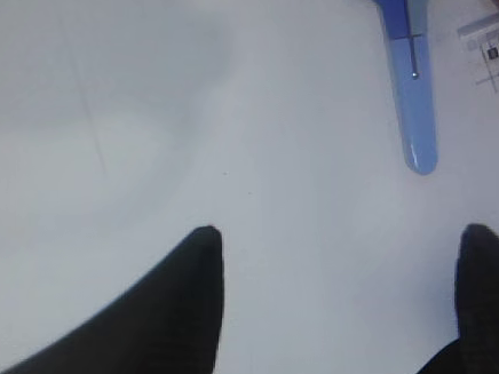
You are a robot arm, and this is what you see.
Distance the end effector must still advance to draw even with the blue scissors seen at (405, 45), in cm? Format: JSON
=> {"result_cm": 16.1}
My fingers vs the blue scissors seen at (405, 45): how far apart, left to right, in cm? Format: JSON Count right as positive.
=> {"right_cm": 3.2}
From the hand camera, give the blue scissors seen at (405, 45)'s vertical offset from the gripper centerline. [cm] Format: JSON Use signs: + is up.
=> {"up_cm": 0.8}
